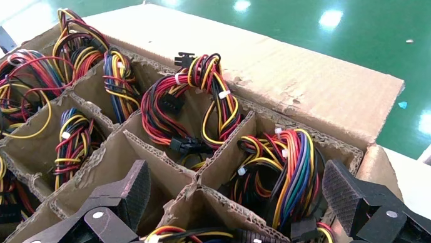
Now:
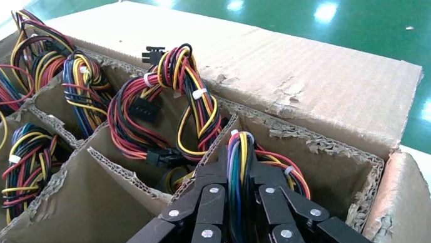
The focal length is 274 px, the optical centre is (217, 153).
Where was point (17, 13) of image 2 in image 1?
[62, 12]
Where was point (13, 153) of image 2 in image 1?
[64, 130]
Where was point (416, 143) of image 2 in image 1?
[405, 150]
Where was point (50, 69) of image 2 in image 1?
[87, 62]
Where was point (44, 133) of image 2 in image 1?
[84, 116]
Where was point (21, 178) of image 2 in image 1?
[69, 152]
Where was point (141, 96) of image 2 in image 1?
[169, 92]
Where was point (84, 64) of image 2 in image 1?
[120, 60]
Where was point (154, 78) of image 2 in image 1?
[183, 78]
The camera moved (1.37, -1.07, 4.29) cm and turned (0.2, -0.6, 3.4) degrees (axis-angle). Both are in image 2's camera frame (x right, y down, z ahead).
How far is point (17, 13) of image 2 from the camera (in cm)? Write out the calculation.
Match in image 1: (62, 12)
Lens distortion: small
With the camera's turn undone = (62, 12) rotated by (-0.2, 0.6, -3.4) degrees = (58, 23)
Disparity in x = 58 - 17 = 41 px
Pixels from centre = 58 - 217 = -159 px
Depth = (focal length · move right - pixels from centre · move ahead) / disparity = (274 · 1.37 - (-159) · 4.29) / 41 = (375.38 - (-682.11)) / 41 = 1057.49 / 41 = 25.8 cm
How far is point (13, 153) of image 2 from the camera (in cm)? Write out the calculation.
Match in image 1: (64, 130)
Lens distortion: small
With the camera's turn undone = (64, 130) rotated by (-0.2, 0.6, -3.4) degrees = (67, 140)
Disparity in x = 67 - 13 = 54 px
Pixels from centre = 67 - 217 = -150 px
Depth = (focal length · move right - pixels from centre · move ahead) / disparity = (274 · 1.37 - (-150) · 4.29) / 54 = (375.38 - (-643.5)) / 54 = 1018.88 / 54 = 18.9 cm
